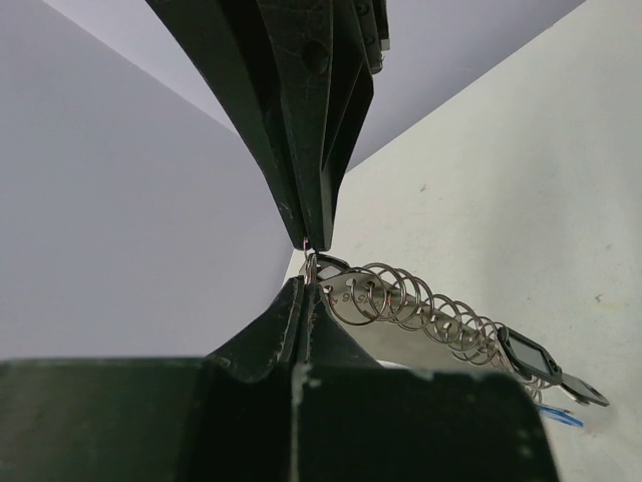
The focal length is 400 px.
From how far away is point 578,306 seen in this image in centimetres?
32.0

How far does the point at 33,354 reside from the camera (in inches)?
22.20

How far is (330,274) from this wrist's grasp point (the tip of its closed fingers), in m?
0.013

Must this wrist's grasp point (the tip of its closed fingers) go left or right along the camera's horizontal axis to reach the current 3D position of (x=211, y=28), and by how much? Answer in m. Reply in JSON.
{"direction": "left", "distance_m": 0.026}

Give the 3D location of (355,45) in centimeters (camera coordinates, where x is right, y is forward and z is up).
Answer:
(1.3, 13.5, 6.9)

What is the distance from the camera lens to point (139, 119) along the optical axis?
2.563ft

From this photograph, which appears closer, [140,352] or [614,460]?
[614,460]

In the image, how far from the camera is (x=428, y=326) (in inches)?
6.74

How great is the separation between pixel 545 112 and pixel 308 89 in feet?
1.467

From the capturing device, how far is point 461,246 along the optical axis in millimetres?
464

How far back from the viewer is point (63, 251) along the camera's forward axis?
0.627 m

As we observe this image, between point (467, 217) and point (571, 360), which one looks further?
point (467, 217)

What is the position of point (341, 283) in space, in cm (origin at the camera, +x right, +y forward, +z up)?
(0.9, 15.5, -1.5)

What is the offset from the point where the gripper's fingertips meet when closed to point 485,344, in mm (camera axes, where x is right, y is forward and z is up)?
(85, 40, -31)

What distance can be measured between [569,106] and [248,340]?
48.8 centimetres

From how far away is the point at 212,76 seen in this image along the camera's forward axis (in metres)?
0.123

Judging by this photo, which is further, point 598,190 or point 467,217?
point 467,217

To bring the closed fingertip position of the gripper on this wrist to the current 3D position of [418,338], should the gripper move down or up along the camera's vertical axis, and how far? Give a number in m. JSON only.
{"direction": "down", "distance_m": 0.024}

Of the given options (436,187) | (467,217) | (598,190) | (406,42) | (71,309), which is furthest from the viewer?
(406,42)

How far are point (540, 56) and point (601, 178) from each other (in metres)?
0.254

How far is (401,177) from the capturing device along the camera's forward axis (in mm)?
663

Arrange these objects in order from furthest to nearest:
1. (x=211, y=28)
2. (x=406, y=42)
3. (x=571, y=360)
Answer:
(x=406, y=42) > (x=571, y=360) > (x=211, y=28)

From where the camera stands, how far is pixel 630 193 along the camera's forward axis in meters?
0.331

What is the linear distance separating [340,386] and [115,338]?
2.309ft

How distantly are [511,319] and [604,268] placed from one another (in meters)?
0.087

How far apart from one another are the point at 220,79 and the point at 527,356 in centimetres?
19.7

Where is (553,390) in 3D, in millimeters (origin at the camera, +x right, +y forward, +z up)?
(183, 304, -113)
